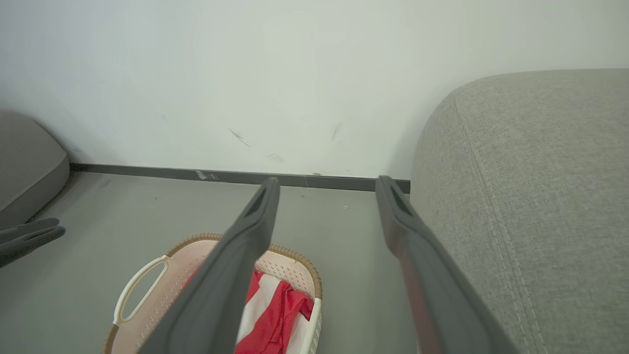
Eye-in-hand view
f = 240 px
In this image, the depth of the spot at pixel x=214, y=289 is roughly 6.3 centimetres.
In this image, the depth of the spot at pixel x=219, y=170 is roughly 74.4 centimetres.
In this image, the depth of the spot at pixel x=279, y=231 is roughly 60.0 centimetres.
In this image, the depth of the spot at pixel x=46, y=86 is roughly 66.2 centimetres.
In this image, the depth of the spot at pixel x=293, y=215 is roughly 62.8 centimetres.
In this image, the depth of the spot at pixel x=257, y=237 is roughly 8.3 centimetres.
